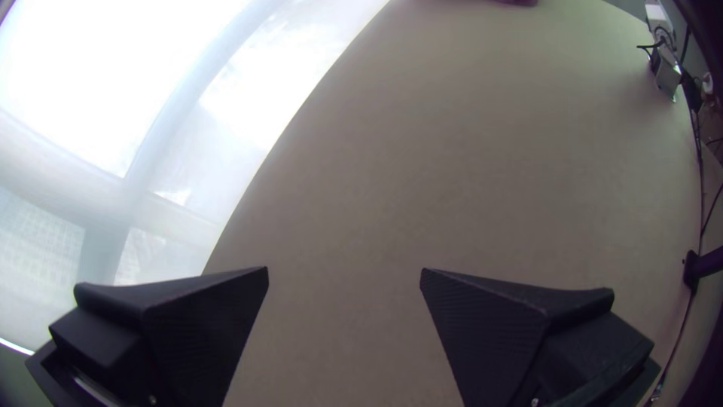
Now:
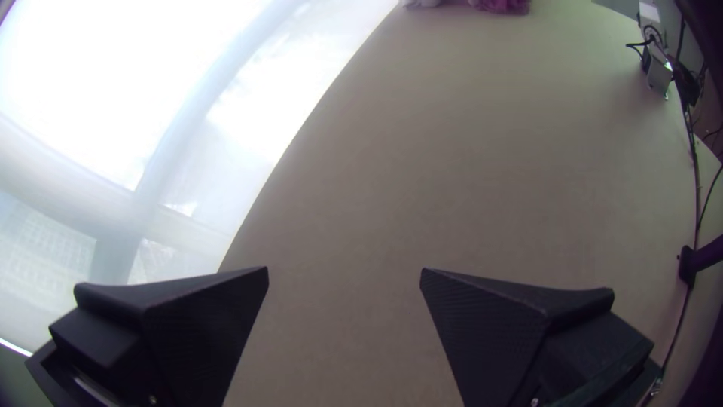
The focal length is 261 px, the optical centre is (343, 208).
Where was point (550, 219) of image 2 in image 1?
[557, 218]
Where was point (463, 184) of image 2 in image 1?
[468, 177]
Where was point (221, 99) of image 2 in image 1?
[214, 84]
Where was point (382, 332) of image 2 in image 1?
[379, 331]
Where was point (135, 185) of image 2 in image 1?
[124, 171]
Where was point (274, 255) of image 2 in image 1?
[268, 248]
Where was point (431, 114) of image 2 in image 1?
[435, 103]
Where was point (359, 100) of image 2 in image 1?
[359, 87]
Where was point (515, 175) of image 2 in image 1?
[522, 171]
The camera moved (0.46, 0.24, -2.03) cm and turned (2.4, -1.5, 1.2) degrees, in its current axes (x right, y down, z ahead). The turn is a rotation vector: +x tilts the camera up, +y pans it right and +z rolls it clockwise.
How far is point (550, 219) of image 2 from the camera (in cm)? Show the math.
Same point in image 1: (557, 218)
Lens distortion: too large to triangulate
Depth: about 23.4 cm
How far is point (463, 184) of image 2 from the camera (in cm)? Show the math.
Same point in image 1: (468, 177)
Lens distortion: too large to triangulate
Depth: about 31.0 cm
